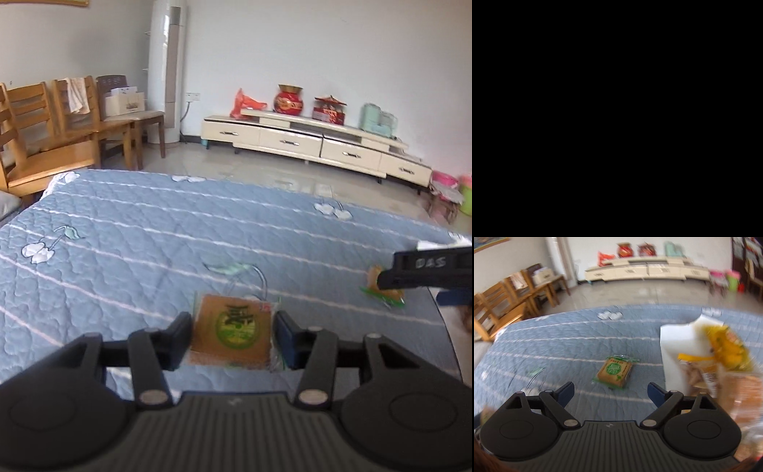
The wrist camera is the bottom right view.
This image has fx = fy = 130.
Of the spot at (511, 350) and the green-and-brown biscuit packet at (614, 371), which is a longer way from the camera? the spot at (511, 350)
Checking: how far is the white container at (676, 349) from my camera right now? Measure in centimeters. 21.3 cm
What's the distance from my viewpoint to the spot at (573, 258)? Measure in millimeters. 2121 mm
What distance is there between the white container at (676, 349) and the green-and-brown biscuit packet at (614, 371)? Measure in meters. 0.113 m
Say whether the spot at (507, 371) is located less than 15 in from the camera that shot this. yes
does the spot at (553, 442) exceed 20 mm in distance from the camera yes
